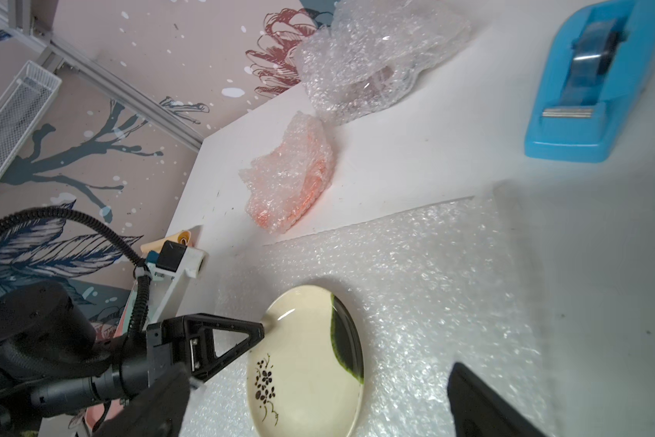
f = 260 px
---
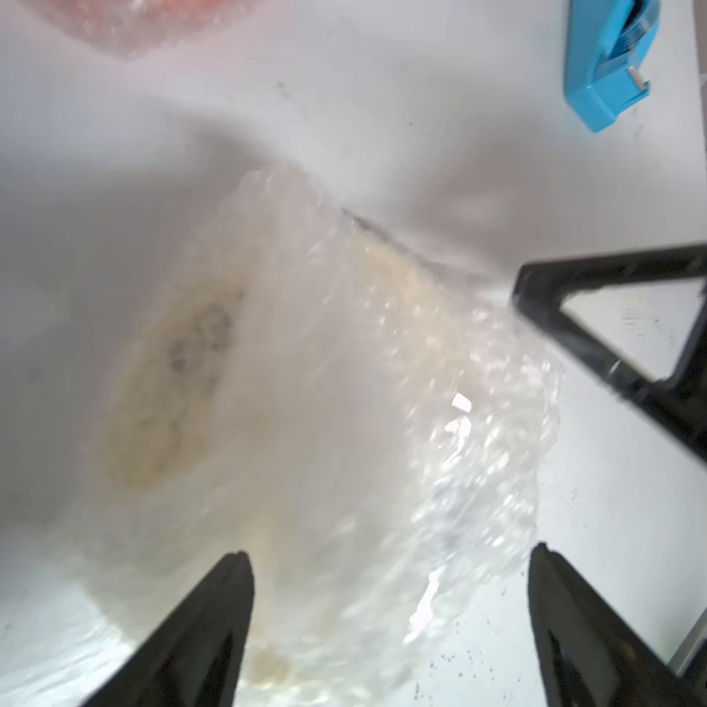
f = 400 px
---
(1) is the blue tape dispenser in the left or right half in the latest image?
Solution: Right.
